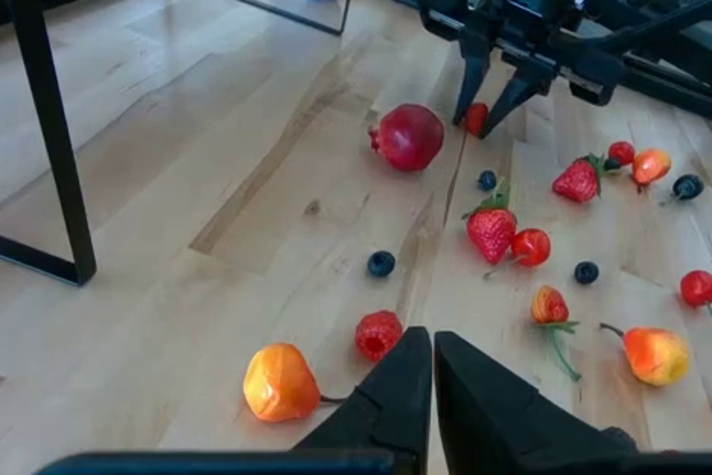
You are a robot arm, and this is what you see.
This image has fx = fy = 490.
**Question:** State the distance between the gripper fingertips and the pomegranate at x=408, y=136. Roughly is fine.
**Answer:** 27 centimeters

